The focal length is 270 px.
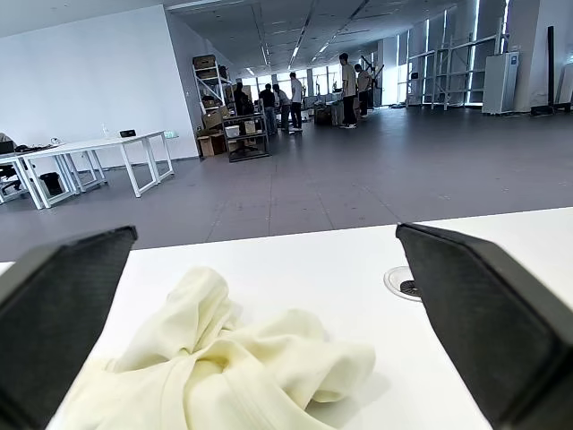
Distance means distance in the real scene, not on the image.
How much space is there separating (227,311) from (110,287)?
0.259 metres

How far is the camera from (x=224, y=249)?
0.501 metres

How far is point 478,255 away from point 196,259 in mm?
462

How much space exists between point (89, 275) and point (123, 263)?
0.017 metres

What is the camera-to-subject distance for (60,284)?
2.46 inches

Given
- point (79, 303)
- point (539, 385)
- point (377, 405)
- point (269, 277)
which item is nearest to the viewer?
point (539, 385)

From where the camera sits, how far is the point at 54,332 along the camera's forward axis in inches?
2.37

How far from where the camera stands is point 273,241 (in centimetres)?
50.5

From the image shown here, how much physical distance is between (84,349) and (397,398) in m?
0.221

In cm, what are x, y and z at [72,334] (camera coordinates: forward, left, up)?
(6.7, 5.3, -2.6)

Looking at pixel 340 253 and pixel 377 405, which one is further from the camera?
pixel 340 253

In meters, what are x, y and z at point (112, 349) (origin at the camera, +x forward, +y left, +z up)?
(0.281, 0.180, -0.126)

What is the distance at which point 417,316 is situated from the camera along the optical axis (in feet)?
0.957

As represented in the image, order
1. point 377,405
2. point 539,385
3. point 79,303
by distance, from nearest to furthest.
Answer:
point 539,385 → point 79,303 → point 377,405

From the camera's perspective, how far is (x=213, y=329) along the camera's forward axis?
11.73 inches

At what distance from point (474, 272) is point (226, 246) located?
475 millimetres

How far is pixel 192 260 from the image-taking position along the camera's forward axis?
47.2 cm

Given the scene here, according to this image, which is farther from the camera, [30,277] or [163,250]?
[163,250]

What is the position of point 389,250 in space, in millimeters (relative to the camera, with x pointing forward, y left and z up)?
(426, -161, -34)

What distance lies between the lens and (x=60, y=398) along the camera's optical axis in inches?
2.41

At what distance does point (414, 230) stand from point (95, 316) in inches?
3.89

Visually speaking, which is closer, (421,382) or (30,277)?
(30,277)

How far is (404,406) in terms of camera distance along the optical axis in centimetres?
20.6
